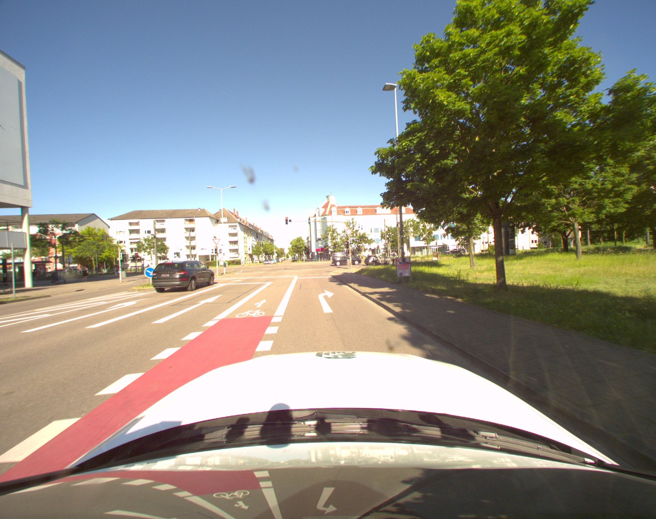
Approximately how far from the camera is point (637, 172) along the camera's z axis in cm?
1979

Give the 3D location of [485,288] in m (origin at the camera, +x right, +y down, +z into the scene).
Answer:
(4.92, 0.98, 7.90)

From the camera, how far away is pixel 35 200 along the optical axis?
21.2 meters

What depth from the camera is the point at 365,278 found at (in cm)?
1455

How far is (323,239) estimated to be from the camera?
225 ft

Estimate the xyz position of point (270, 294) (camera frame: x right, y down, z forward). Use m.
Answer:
(-2.71, 1.58, 10.75)

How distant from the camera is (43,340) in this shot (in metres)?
5.20

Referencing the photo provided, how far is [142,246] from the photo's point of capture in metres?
58.3

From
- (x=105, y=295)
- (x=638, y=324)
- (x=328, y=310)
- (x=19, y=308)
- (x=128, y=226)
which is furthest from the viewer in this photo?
(x=128, y=226)

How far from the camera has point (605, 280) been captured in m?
8.80

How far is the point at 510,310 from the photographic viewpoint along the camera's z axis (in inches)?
210

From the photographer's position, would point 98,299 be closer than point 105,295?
Yes

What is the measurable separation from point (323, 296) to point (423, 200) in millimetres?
5020

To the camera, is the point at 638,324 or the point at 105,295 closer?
the point at 638,324

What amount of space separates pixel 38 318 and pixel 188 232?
2968 inches

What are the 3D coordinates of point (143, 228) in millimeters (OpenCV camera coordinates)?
(-54836, -8351, 71282)

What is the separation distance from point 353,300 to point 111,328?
6.71 meters

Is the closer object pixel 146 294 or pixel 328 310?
pixel 328 310

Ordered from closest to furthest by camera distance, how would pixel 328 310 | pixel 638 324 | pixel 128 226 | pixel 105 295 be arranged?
pixel 638 324 < pixel 328 310 < pixel 105 295 < pixel 128 226

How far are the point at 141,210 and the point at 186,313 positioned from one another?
293 ft

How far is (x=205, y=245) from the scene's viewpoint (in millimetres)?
73347

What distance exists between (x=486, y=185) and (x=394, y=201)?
8.93 ft

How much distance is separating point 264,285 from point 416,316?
11.0 m
